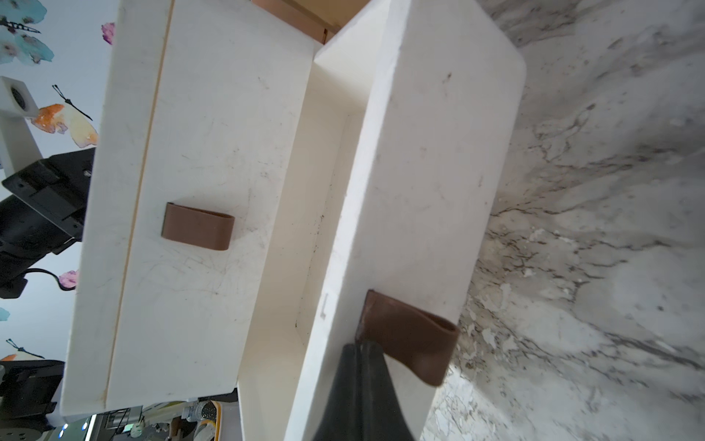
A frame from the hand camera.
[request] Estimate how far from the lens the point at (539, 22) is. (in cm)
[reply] 19.6 centimetres
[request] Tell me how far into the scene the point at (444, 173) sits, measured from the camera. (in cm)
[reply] 10.2 centimetres
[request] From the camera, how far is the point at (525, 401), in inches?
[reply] 6.3 inches
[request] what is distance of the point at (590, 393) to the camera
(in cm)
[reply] 13.5 centimetres
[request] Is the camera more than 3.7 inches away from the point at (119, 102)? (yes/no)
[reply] yes
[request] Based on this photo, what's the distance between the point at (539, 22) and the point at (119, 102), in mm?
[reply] 291 millimetres
